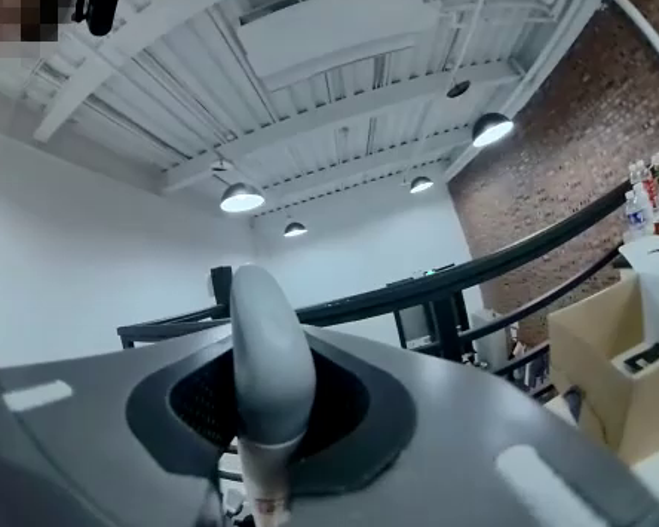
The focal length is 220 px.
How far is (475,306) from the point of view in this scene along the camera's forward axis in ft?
17.837

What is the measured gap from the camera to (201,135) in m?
2.056

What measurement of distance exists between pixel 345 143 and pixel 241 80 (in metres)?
2.042

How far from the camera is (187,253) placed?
2967mm

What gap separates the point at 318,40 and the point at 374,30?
45.1cm

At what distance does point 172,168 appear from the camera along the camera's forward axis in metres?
2.423

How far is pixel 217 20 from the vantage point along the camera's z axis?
2.819 ft

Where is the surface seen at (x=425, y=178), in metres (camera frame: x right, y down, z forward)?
(1.916, -1.564, 4.097)

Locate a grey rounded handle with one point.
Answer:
(270,358)

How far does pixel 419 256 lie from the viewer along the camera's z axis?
537.1 cm

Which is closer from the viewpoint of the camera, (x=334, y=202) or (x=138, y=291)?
(x=138, y=291)

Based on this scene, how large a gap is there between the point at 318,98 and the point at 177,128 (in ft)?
5.485

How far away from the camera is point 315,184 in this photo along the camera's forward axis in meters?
3.985

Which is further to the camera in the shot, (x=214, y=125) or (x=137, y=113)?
(x=214, y=125)

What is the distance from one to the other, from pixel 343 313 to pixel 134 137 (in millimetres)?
2784

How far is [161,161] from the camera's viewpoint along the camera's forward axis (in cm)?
220.4

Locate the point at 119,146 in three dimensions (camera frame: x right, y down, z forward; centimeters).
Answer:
(-240.1, -127.4, 161.8)

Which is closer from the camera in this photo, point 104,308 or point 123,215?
point 104,308
